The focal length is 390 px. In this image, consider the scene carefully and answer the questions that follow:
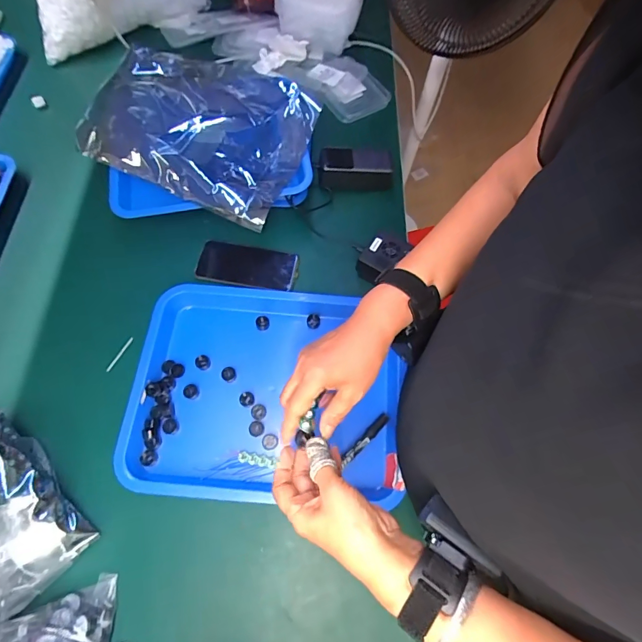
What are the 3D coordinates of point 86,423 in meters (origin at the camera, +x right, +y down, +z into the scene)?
(-0.362, 0.159, 0.608)

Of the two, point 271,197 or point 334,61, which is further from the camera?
point 334,61

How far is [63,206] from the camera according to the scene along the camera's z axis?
0.856 meters

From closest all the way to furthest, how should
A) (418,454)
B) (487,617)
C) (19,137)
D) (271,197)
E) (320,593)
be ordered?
(487,617) → (418,454) → (320,593) → (271,197) → (19,137)

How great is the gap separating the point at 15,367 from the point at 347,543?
0.747 metres

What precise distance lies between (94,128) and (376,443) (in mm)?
643

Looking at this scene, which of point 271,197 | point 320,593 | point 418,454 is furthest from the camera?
point 271,197

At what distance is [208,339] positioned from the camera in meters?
0.612

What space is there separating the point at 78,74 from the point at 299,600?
101.1 cm

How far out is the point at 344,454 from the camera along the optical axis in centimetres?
53.9

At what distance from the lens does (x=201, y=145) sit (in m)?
0.646

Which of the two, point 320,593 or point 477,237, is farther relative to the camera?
point 320,593

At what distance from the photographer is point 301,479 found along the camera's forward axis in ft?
1.275

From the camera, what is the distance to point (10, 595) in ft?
1.460

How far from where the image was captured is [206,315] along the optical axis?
0.631 m

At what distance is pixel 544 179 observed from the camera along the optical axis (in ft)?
0.857

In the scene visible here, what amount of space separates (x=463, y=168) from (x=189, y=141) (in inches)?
57.51

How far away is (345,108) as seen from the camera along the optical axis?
2.597 feet

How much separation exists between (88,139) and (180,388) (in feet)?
1.390

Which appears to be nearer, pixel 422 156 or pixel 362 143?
pixel 362 143

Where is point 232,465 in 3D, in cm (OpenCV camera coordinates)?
(-12.1, 19.8, 53.9)

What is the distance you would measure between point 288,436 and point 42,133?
809 mm

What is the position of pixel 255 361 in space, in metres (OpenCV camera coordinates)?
(-0.101, 0.062, 0.602)
